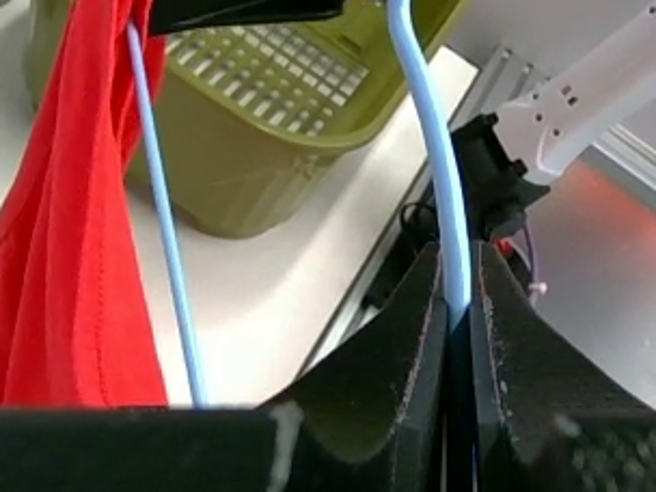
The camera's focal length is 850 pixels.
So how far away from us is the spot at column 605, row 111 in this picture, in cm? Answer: 60.1 cm
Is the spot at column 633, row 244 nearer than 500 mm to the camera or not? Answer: Nope
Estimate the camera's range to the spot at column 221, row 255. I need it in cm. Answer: 69.1 cm
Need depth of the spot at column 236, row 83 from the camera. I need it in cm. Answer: 76.9 cm
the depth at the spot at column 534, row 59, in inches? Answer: 38.0 in
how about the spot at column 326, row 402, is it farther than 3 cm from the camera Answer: Yep
